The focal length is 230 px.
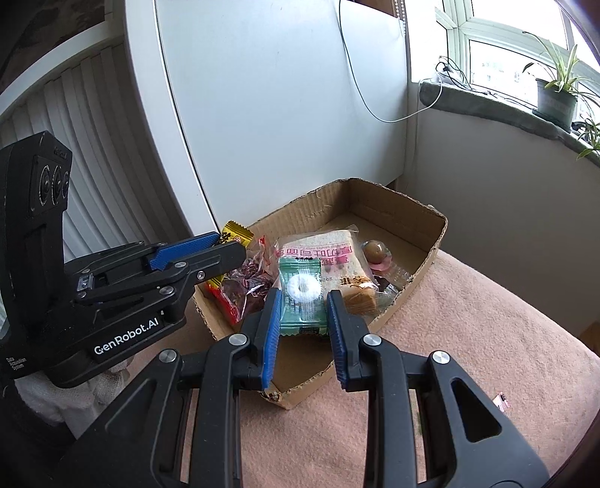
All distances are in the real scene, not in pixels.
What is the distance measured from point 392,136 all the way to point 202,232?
21.84 inches

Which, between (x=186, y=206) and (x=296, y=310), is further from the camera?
(x=186, y=206)

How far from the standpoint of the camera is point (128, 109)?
25.4cm

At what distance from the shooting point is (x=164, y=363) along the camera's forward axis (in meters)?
0.060

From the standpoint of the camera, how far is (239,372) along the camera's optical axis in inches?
2.63

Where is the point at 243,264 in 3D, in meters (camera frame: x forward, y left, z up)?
(0.239, 0.061, -0.029)

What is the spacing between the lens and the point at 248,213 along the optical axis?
380 millimetres

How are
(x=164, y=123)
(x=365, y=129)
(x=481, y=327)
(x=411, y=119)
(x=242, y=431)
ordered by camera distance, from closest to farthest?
(x=242, y=431)
(x=481, y=327)
(x=164, y=123)
(x=365, y=129)
(x=411, y=119)

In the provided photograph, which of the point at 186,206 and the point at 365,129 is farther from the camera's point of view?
the point at 365,129

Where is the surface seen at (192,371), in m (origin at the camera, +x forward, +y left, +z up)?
(0.064, 0.038, -0.047)

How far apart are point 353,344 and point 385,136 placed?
607 mm

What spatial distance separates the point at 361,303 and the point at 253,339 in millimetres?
112

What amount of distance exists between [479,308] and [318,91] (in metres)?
0.417

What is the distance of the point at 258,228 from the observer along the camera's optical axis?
273mm

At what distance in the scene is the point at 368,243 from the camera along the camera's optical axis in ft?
0.894

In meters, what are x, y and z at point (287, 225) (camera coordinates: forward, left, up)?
(0.298, 0.019, 0.015)

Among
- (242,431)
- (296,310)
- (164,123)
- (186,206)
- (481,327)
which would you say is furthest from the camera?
(186,206)

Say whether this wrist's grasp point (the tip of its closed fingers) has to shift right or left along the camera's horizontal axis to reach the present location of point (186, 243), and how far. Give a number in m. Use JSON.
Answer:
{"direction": "left", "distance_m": 0.084}

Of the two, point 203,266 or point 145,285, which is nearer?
point 145,285

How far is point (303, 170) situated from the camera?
0.424 metres

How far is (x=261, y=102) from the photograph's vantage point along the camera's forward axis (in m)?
0.302

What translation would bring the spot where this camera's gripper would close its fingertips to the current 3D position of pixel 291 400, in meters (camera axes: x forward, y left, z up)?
(0.011, 0.008, -0.084)

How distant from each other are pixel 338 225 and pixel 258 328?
0.264 m

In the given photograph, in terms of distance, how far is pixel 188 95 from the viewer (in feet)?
0.745

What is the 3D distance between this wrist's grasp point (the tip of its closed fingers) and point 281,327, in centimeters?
2.5

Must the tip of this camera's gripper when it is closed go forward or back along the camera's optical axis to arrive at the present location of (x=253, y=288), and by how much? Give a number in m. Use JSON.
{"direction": "forward", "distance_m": 0.084}

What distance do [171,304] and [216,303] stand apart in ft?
0.493
